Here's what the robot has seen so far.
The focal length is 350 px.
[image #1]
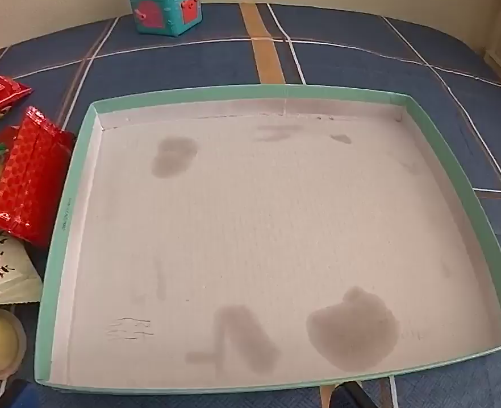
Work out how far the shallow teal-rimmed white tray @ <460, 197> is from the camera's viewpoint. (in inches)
Somewhere near 9.7 in.

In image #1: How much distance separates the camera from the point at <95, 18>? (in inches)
Its depth is about 19.0 in.

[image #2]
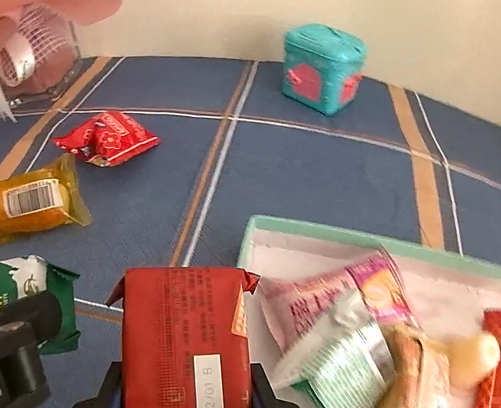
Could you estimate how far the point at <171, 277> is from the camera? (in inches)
Its depth is about 4.3 in.

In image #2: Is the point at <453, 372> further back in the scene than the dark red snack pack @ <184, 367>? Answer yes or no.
Yes

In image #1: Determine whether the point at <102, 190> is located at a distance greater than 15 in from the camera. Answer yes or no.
No

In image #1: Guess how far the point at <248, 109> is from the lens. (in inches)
11.9 in from the camera.

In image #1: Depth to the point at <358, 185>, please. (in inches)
About 10.3 in from the camera.

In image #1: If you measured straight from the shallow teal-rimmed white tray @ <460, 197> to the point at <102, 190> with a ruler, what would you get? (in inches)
It's about 11.0 in.

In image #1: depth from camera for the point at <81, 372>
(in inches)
6.4 in from the camera.

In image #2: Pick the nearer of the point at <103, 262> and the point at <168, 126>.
Closer: the point at <103, 262>

